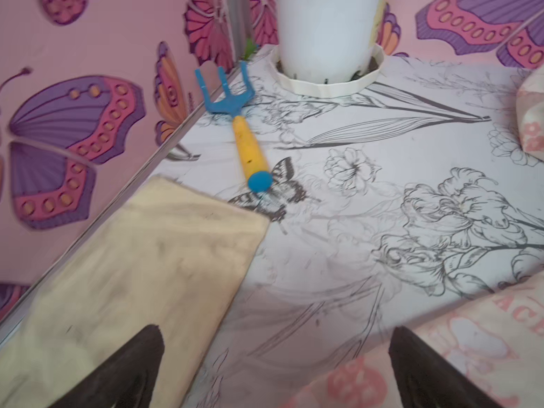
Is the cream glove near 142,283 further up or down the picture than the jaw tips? up
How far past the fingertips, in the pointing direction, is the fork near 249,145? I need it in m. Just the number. 0.183
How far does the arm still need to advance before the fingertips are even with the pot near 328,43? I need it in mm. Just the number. 277
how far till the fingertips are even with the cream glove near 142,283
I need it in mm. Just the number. 74
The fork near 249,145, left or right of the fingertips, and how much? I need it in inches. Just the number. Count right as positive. -1.2
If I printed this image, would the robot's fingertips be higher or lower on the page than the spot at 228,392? higher
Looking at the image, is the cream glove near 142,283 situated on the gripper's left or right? left
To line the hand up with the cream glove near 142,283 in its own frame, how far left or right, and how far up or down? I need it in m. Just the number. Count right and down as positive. (-0.105, 0.043)
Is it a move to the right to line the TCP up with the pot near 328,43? yes
